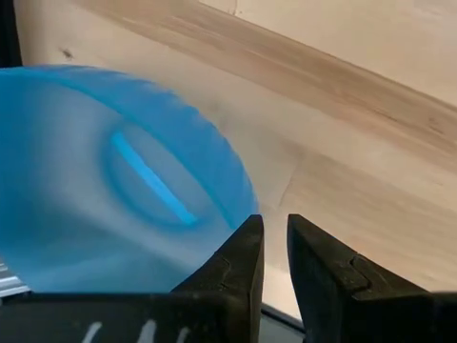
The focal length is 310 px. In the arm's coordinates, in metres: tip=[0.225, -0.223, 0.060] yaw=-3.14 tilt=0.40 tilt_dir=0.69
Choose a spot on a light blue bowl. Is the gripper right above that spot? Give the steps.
Light blue bowl: at (97, 179)
Where the gripper would land: (308, 135)
Offset right in the image ≈ -0.137 m
Offset up in the image ≈ -0.044 m
Image right, in the arm's axes = (cos(yaw), sin(yaw)) = (cos(-3.14), sin(-3.14)) = (-1.000, -0.002)
Image up, in the arm's axes = (-sin(yaw), cos(yaw)) = (0.002, -1.000)
Move = offset right × image right + offset up × image up = -0.137 × (-1.000, -0.002) + (-0.044) × (0.002, -1.000) = (0.137, 0.044) m
Target = tip + move = (0.225, -0.223) + (0.137, 0.044) = (0.362, -0.179) m
Distance to move = √(0.137² + 0.044²) = 0.144 m
Lined up (within 0.02 m)? 0.144 ≥ 0.02, so no
